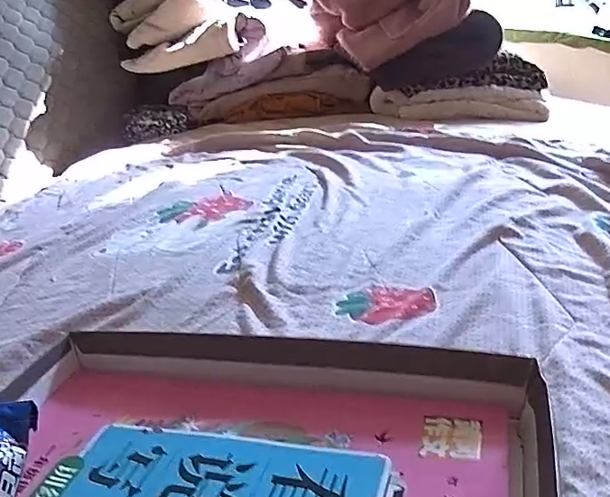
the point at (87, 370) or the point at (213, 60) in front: The point at (87, 370)
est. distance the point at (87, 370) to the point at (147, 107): 1.12 meters
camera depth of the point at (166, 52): 1.24 meters
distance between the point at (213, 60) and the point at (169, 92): 0.16 meters
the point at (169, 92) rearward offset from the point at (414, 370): 1.07 meters
